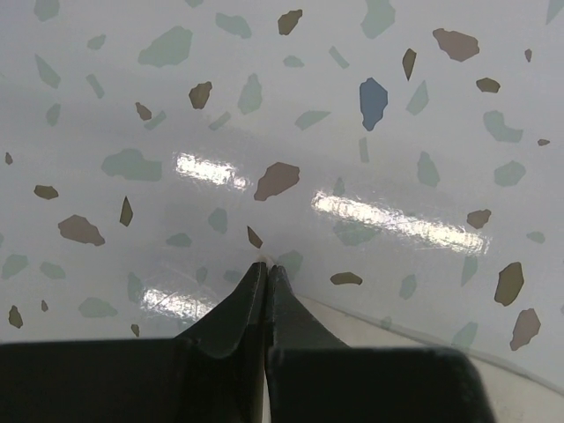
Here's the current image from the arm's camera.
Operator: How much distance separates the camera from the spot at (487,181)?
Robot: About 15.1 centimetres
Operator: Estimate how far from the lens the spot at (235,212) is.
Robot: About 15.1 centimetres
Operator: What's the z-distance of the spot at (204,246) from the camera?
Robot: About 15.2 centimetres
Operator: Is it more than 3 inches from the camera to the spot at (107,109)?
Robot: Yes
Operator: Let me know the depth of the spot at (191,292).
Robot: About 15.4 centimetres
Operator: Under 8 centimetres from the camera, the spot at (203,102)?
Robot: No
